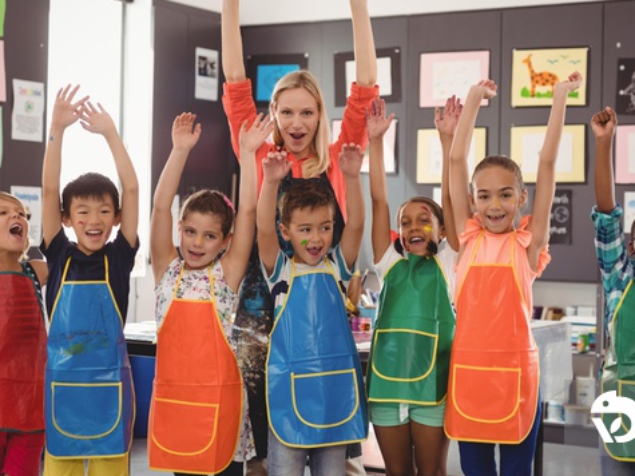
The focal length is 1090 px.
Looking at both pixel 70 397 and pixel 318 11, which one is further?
pixel 318 11

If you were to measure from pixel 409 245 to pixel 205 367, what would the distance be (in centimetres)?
64

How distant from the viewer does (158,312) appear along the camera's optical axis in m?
2.95

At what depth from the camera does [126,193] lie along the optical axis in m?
3.02

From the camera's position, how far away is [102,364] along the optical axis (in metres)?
2.97

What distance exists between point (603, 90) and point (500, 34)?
2.19ft

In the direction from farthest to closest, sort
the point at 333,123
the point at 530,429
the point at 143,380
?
the point at 333,123
the point at 143,380
the point at 530,429

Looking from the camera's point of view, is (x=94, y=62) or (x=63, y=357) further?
(x=94, y=62)

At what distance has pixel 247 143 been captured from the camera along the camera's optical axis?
284cm

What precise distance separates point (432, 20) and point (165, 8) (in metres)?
1.57

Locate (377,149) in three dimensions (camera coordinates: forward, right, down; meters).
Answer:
(2.96, 0.16, -0.24)

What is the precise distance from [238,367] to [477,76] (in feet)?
11.7

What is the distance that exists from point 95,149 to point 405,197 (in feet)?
6.03

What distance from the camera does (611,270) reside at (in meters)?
2.94

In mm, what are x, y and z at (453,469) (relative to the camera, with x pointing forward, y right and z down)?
(4846, 607, 1032)

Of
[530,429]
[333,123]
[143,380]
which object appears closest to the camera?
[530,429]

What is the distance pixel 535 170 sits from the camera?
590 cm

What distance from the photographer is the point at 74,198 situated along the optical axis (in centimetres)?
305

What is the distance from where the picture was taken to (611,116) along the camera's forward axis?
2905 mm

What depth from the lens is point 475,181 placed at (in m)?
2.94

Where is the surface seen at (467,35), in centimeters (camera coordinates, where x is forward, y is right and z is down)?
(609, 84, -114)

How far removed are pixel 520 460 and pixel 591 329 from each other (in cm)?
320

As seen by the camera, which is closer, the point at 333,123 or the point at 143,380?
the point at 143,380
